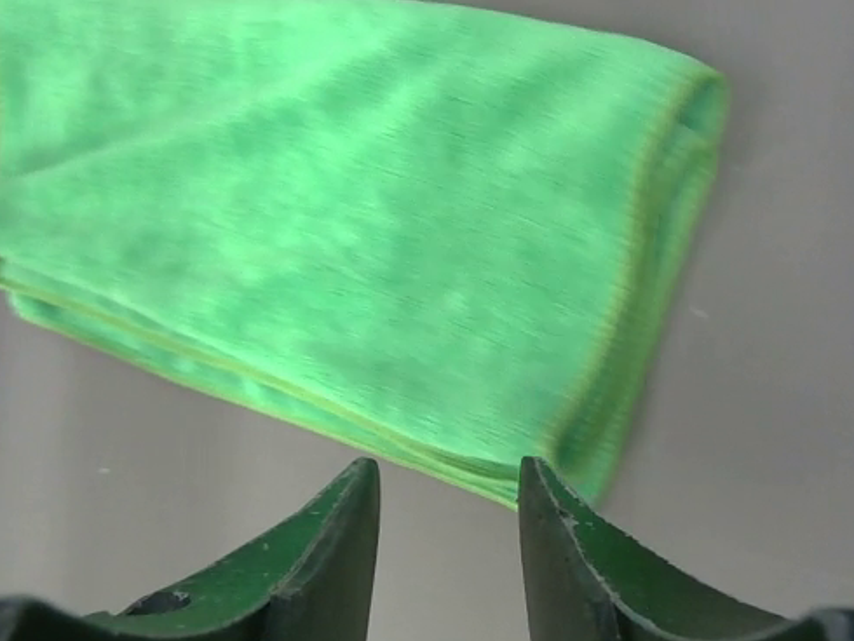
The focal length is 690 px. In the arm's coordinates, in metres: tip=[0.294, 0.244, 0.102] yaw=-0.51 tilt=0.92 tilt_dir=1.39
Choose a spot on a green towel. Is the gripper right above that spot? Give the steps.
Green towel: at (386, 223)
Going straight down, the gripper lands at: (534, 441)
Offset right in the image ≈ -0.058 m
Offset up in the image ≈ 0.073 m
Image right, in the arm's axes = (cos(yaw), sin(yaw)) = (cos(-0.51), sin(-0.51)) = (0.873, -0.488)
Image up, in the arm's axes = (-sin(yaw), cos(yaw)) = (0.488, 0.873)
Move = offset right × image right + offset up × image up = -0.058 × (0.873, -0.488) + 0.073 × (0.488, 0.873) = (-0.015, 0.092) m
Target = tip + move = (0.294, 0.244) + (-0.015, 0.092) = (0.279, 0.336) m
Length of the move = √((-0.015)² + 0.092²) = 0.093 m
Lined up (within 0.02 m)? 0.093 ≥ 0.02, so no
